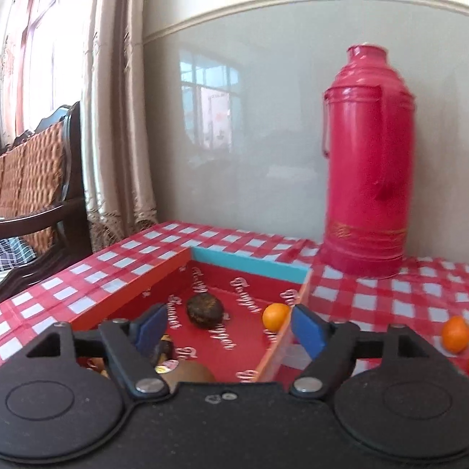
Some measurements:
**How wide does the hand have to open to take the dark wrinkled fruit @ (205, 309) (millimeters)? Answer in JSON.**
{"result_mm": 44}

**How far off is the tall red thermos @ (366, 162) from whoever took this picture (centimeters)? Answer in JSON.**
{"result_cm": 31.9}

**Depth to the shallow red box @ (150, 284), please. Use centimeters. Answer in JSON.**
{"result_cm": 29.9}

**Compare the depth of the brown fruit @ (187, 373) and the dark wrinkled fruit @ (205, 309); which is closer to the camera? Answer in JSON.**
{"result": "brown fruit"}

